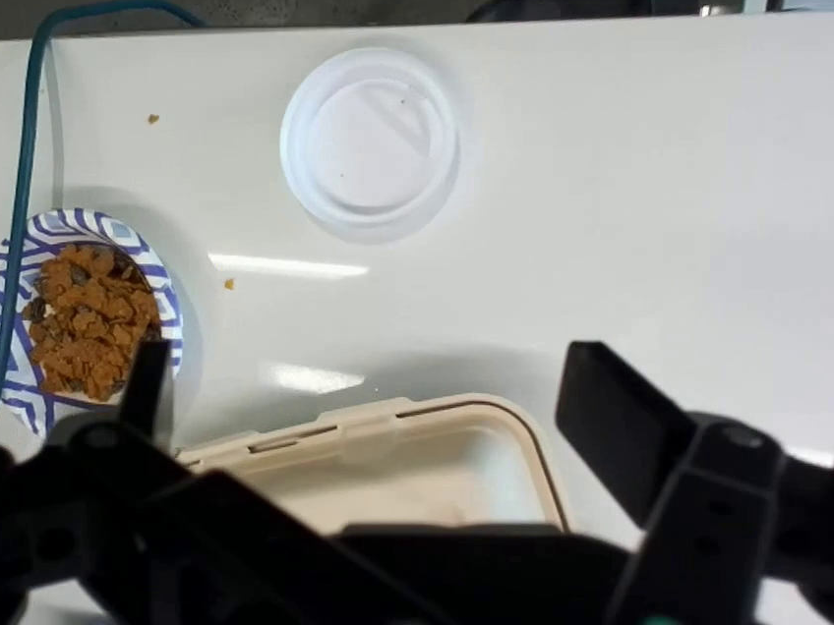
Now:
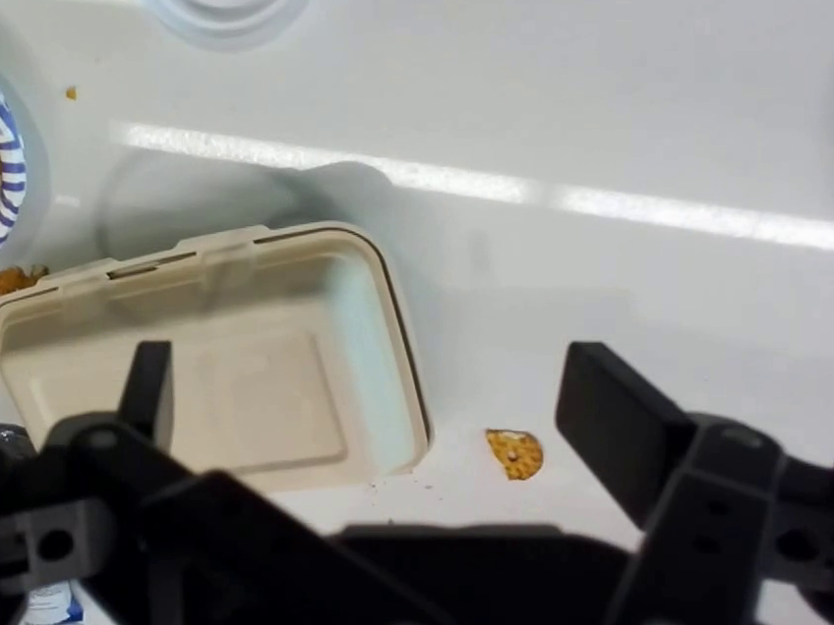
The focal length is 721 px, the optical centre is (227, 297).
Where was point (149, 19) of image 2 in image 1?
[303, 218]
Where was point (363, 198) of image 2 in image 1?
[505, 381]
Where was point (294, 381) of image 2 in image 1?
hidden
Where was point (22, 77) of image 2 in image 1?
[188, 269]
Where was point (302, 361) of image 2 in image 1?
hidden
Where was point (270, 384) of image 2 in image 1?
hidden
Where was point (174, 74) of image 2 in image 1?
[323, 265]
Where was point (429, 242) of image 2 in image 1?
hidden
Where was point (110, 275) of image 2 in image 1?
[251, 449]
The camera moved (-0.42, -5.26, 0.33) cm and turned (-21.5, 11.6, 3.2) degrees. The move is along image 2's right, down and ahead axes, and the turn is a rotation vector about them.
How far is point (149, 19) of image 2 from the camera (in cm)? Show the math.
Same point in image 1: (303, 218)
Lens distortion: small
With the camera's turn undone = (303, 218) rotated by (21.5, -11.6, -3.2) degrees = (142, -84)
Shift in y = -84 - 19 = -103 px
Pixels from centre = -84 - 297 = -381 px
Depth = (focal length * move down - pixels from centre * move ahead) / shift = (721 * (-5.26) - (-381) * 0.33) / (-103) = (-3792.46 - (-125.73)) / (-103) = -3666.73 / (-103) = 35.6 cm
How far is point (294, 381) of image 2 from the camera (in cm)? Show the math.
Same point in image 1: hidden, so can't triangulate
Depth ≈ 35.3 cm
